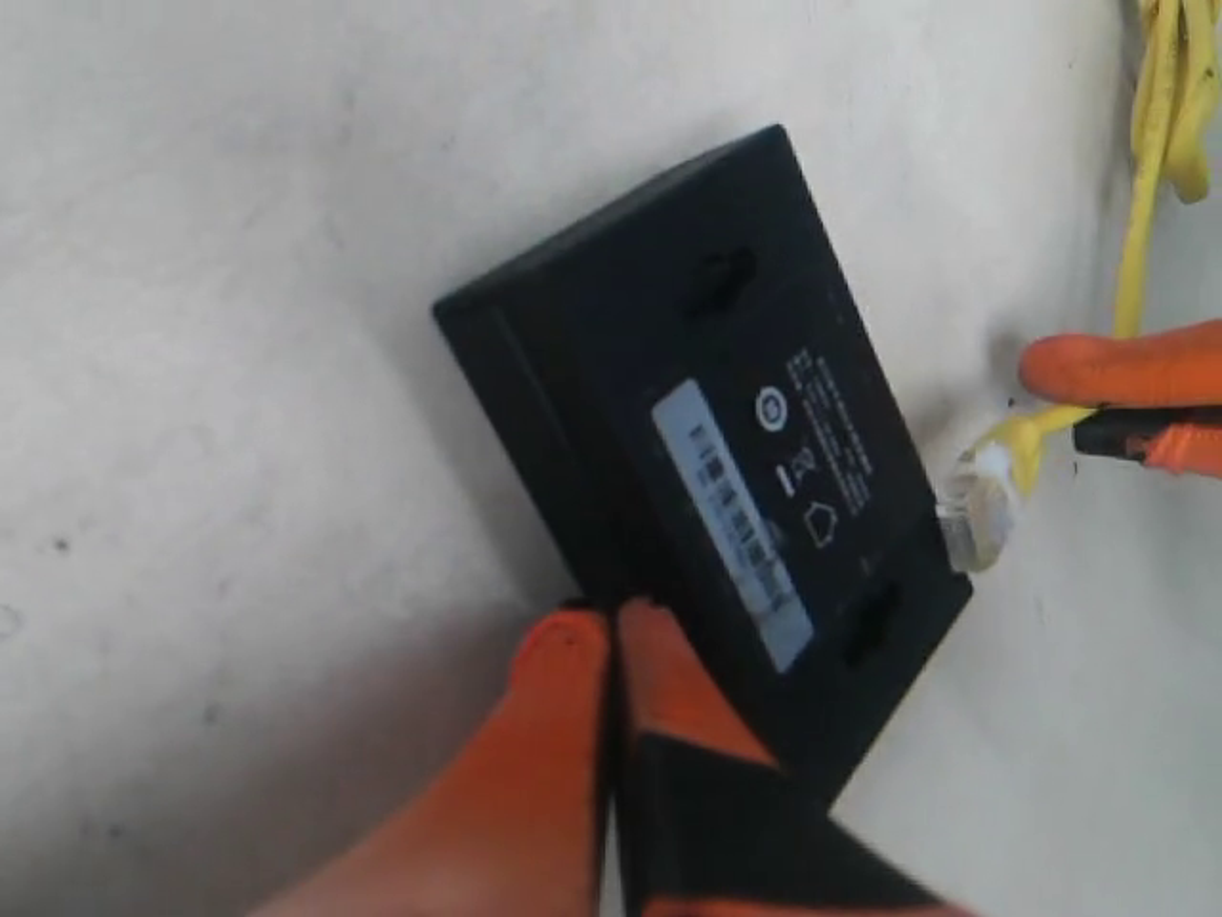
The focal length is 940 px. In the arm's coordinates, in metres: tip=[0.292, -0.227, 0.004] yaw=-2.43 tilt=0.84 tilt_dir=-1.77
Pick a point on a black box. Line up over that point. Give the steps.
Black box: at (676, 377)
Going straight down, the gripper lands at: (621, 666)
Gap right in the picture: about -0.006 m, ignoring height (the point only appears right of the landing spot because of the viewpoint)
Gap up in the picture: about 0.034 m
Picture right, in the arm's axes = (cos(yaw), sin(yaw)) = (cos(-2.43), sin(-2.43)) = (-0.757, -0.653)
Picture up, in the arm's axes = (-sin(yaw), cos(yaw)) = (0.653, -0.757)
Move = gap right * picture right + gap up * picture up = -0.006 * (-0.757, -0.653) + 0.034 * (0.653, -0.757) = (0.027, -0.022) m
Goal = tip + move = (0.292, -0.227) + (0.027, -0.022) = (0.319, -0.249) m
Length of the move = sqrt(0.027^2 + (-0.022)^2) = 0.035 m
Lined up before moving (within 0.02 m)? 0.035 >= 0.02, so no
